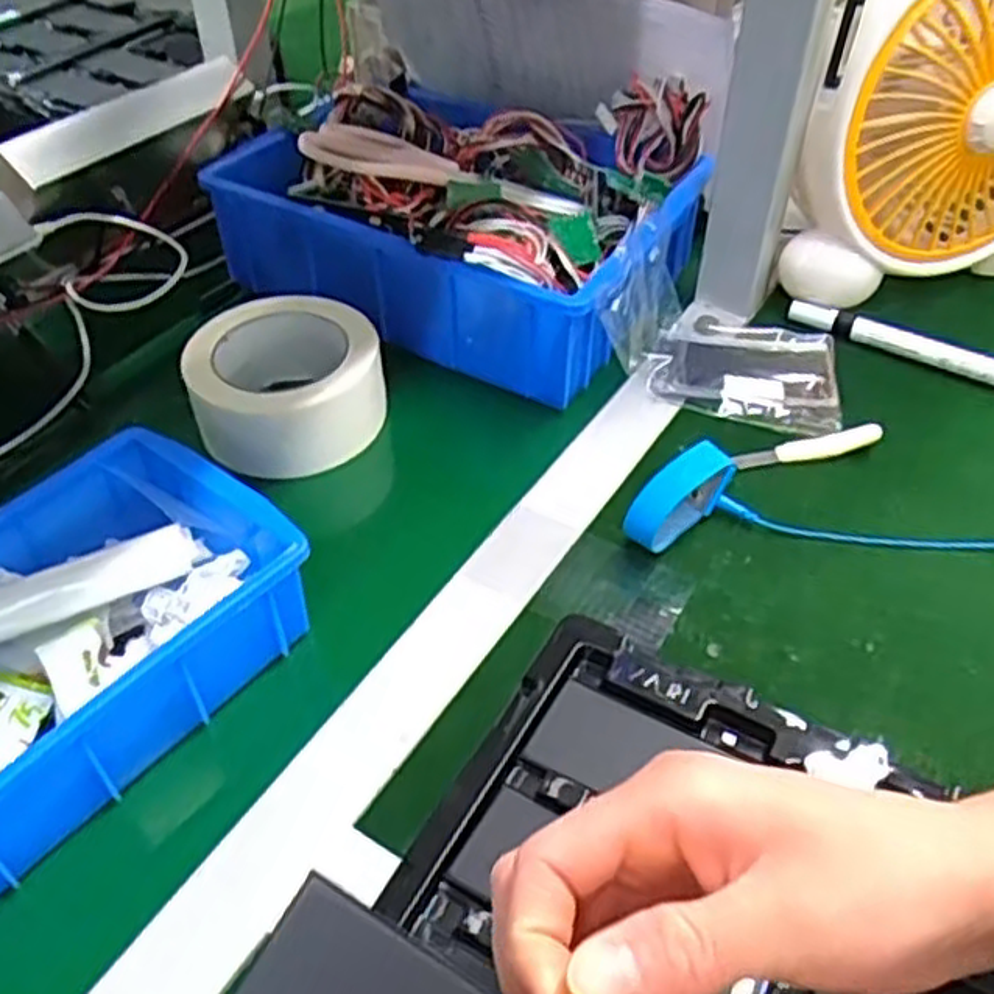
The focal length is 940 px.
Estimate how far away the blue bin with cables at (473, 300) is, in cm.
62.8
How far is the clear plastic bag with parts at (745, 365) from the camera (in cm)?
59.0
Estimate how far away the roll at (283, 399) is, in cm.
55.3
